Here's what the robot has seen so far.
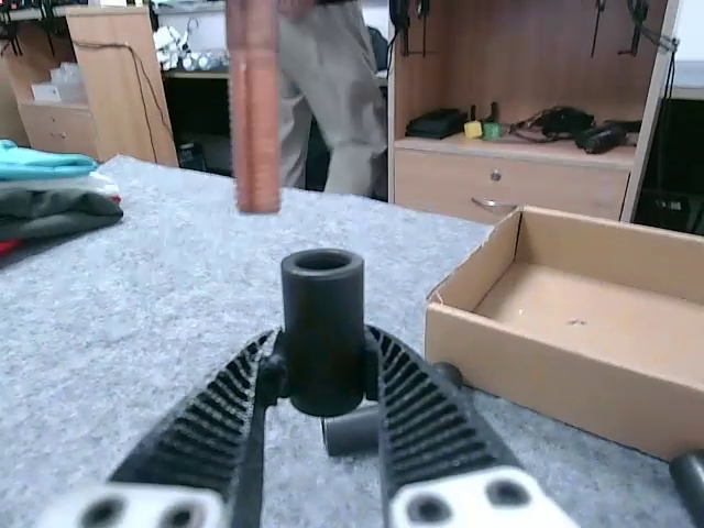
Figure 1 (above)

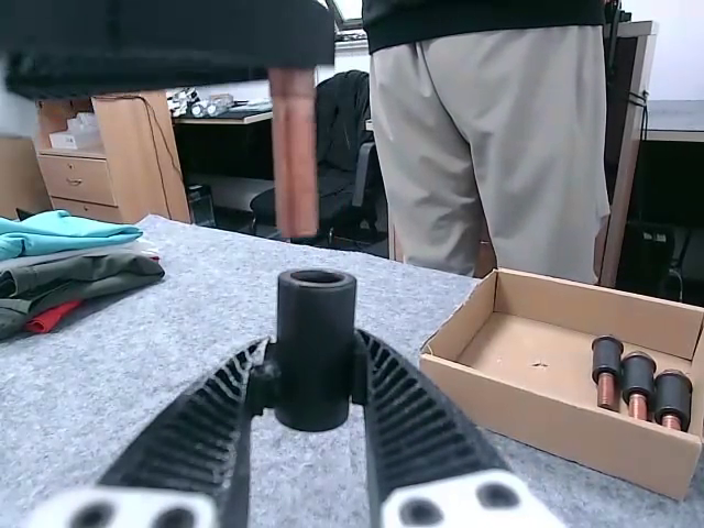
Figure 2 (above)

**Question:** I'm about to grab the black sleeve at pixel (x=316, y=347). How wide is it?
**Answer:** 0.7 inches

